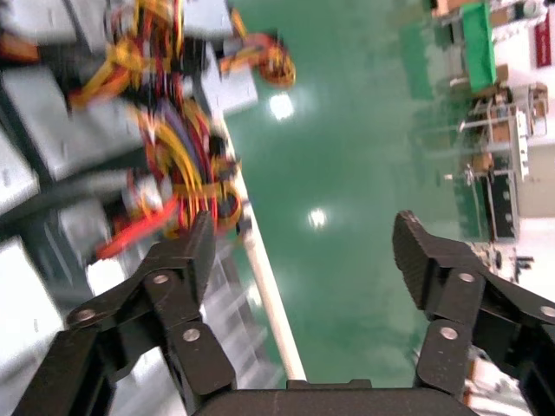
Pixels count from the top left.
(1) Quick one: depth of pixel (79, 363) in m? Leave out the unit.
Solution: 0.082
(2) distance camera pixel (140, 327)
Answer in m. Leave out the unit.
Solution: 0.103
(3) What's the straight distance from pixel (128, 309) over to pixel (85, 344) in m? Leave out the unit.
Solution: 0.017
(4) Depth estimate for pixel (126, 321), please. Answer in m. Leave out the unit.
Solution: 0.098
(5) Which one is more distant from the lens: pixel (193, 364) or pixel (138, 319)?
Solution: pixel (138, 319)
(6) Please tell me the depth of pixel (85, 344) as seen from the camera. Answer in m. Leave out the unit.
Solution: 0.087
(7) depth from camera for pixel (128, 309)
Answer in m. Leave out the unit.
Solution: 0.103
